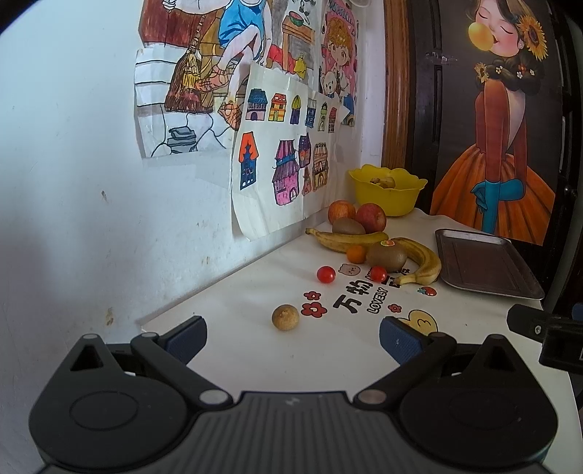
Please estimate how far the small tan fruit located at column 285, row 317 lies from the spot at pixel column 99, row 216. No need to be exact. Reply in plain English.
approx 21cm
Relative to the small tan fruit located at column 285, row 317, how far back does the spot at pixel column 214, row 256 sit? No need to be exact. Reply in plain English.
Close to 8cm.
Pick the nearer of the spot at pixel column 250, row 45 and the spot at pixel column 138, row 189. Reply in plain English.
The closer one is the spot at pixel column 138, row 189.
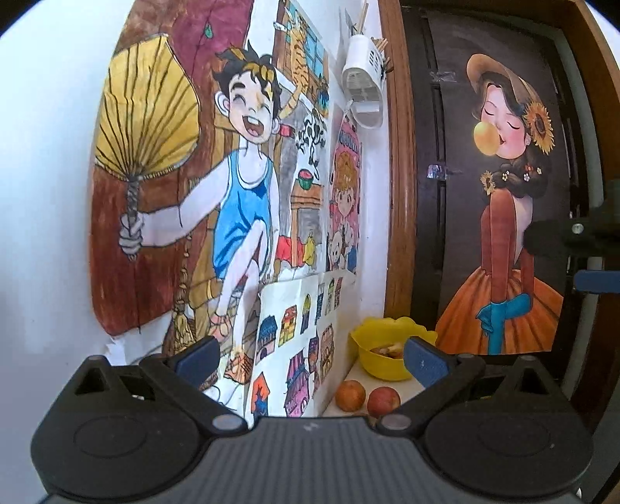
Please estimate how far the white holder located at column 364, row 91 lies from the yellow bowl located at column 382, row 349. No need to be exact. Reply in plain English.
approx 57cm
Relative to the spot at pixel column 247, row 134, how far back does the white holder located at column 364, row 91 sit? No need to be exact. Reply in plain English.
Close to 27cm.
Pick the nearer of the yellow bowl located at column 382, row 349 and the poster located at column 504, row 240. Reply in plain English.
The closer one is the yellow bowl.
